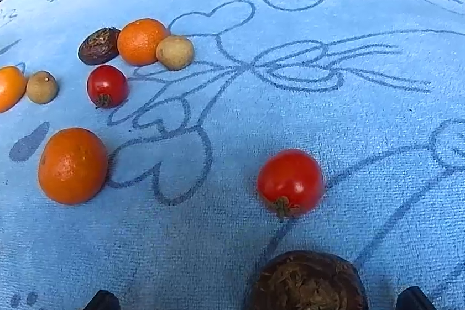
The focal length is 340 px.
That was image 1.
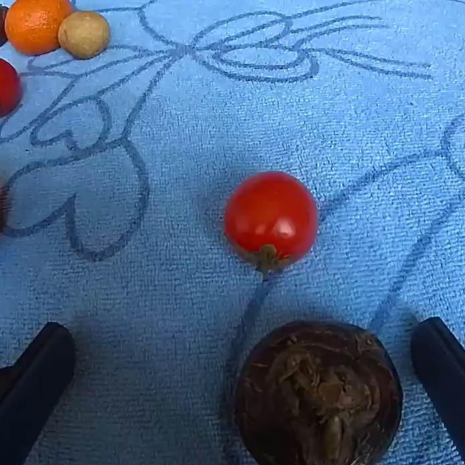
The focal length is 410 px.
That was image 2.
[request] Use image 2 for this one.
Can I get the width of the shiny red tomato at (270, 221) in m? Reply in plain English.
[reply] The true width of the shiny red tomato at (270, 221) is 0.026 m.
